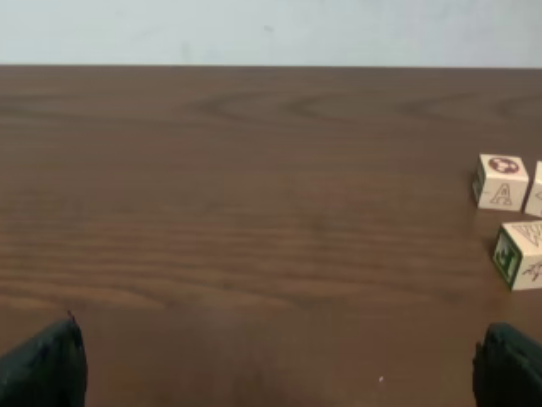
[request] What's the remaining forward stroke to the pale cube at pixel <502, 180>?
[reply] 0.266m.
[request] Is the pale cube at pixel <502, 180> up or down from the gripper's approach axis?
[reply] Down.
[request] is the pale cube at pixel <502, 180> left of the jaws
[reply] No.
